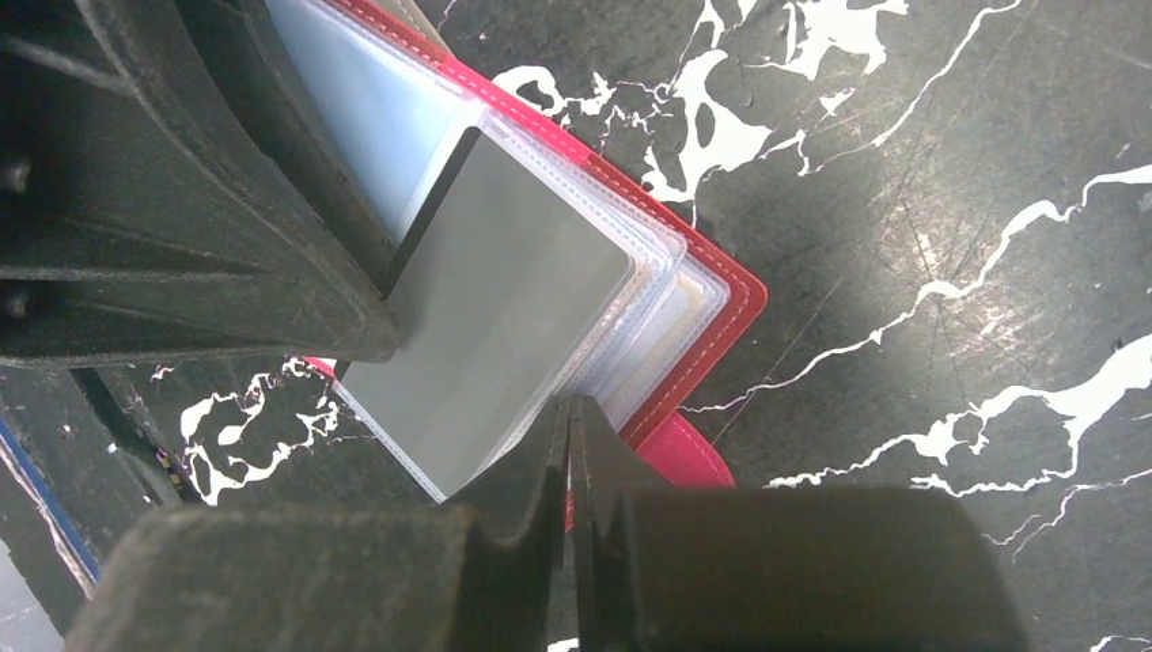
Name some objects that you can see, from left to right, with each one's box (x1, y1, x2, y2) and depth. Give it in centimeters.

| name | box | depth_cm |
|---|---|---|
| red card holder | [319, 0, 768, 450] | 14.5 |
| gray card | [341, 130, 633, 494] | 14.5 |

